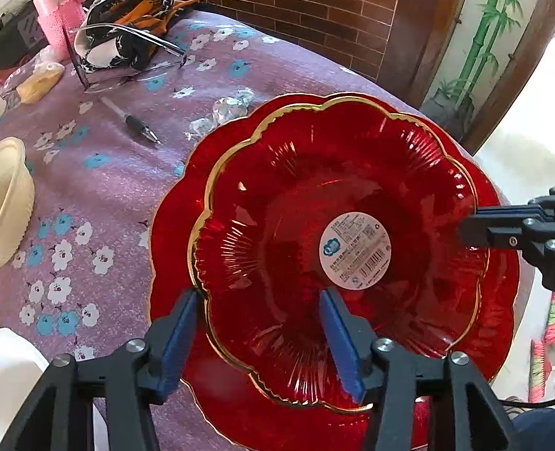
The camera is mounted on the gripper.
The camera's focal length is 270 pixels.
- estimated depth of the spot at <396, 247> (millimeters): 152
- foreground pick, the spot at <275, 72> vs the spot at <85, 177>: spot at <85, 177>
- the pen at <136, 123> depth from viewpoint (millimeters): 200
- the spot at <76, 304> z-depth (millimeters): 143
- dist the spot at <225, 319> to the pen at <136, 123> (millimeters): 186
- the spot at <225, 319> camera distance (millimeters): 121
